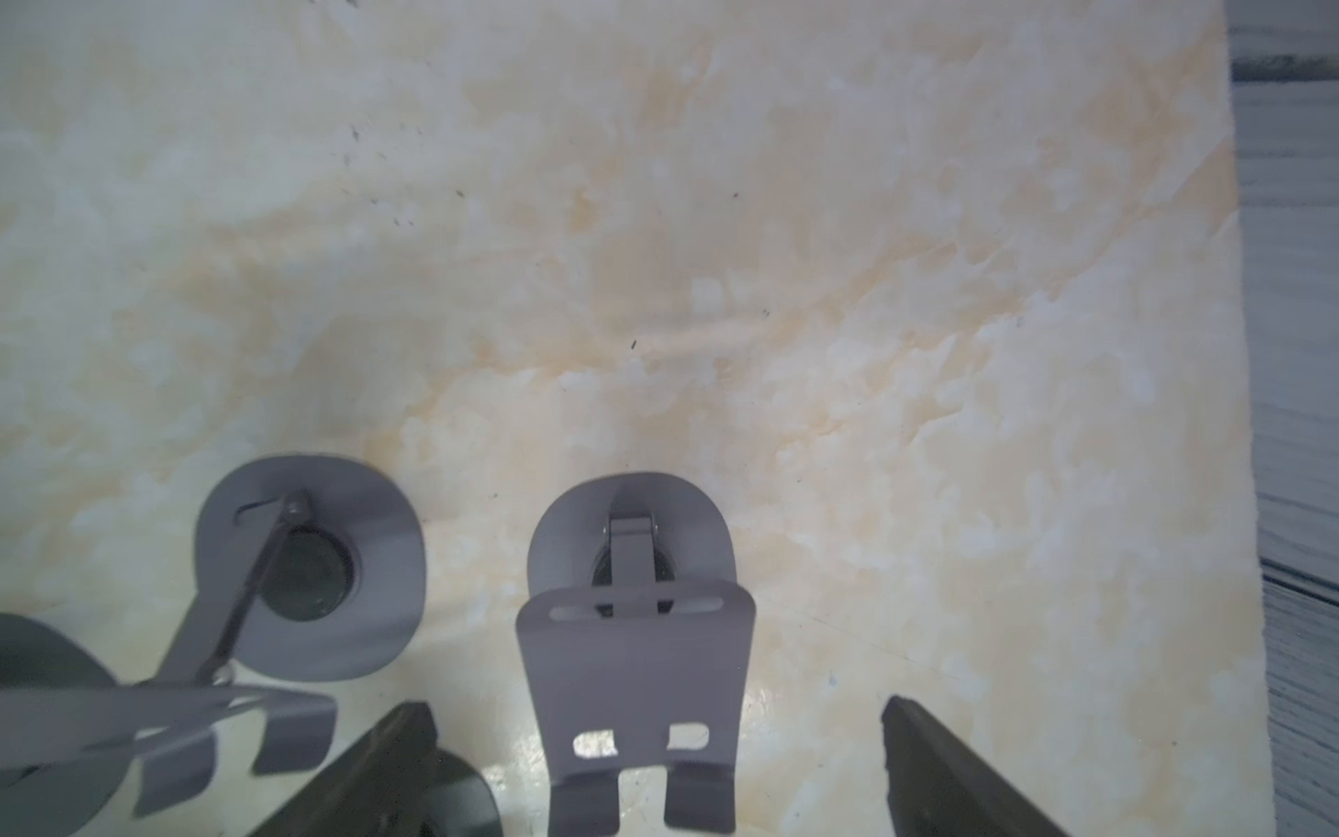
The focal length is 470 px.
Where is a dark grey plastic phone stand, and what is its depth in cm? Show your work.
Location: (634, 623)
Endpoints: (522, 657), (749, 651)
Size in pixels = sqrt((749 - 522)**2 + (657 - 651)**2) = 227 px
Real size ~ 5.6 cm
Distance = focal length * real size / size in pixels = 470 * 5.6 / 227 = 11.6 cm
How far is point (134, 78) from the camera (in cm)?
16.1
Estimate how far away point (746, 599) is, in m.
0.119
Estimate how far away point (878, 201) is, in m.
0.183
